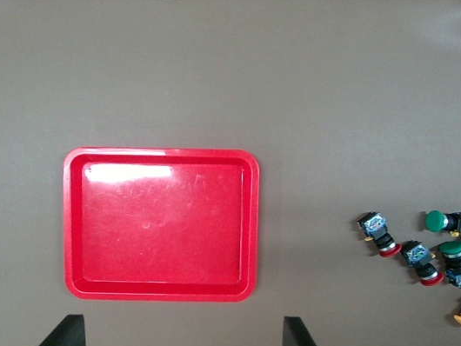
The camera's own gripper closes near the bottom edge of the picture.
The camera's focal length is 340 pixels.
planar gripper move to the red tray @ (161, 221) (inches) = left: 3 / up: 0
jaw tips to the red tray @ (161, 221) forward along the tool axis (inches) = 17
